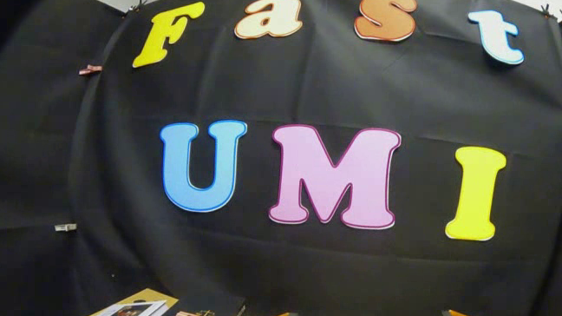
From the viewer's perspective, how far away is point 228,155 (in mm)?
874

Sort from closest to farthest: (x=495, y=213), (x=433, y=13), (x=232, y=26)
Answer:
(x=495, y=213) < (x=433, y=13) < (x=232, y=26)

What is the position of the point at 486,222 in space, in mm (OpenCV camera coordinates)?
(600, 208, 658)

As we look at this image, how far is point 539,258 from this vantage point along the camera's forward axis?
58.6 centimetres

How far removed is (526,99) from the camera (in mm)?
660

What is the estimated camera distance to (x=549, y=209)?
23.61 inches

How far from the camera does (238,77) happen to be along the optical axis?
89.4cm

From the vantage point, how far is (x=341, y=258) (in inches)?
29.89

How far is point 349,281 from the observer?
0.744 metres

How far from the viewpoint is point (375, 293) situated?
71.8 cm

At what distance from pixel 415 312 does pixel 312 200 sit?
51.7cm

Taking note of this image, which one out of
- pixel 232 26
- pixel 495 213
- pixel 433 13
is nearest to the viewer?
pixel 495 213

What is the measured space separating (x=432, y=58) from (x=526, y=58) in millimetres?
369

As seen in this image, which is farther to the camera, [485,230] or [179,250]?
[179,250]

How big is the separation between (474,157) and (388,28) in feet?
1.822

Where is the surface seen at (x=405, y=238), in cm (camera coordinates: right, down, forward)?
(34.6, 26.0, 71.8)

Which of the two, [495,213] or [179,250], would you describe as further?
[179,250]

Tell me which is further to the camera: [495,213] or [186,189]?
[186,189]

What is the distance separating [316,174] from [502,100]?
0.648 metres

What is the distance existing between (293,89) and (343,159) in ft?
0.939

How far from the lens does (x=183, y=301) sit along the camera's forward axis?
2.031ft

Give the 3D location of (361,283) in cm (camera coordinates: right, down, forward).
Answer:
(21.8, 42.1, 73.4)

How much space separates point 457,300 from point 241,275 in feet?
2.306
